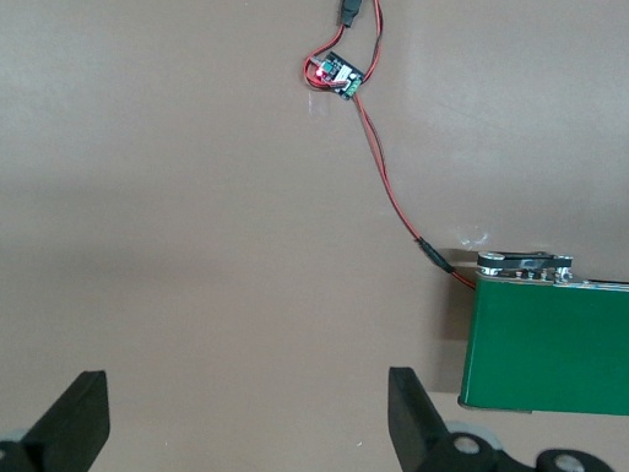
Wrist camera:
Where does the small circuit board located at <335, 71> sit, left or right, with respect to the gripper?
right

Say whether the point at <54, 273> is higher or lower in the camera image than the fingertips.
higher

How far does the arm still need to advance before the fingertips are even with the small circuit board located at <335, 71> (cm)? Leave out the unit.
39.5

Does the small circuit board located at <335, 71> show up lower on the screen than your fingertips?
no

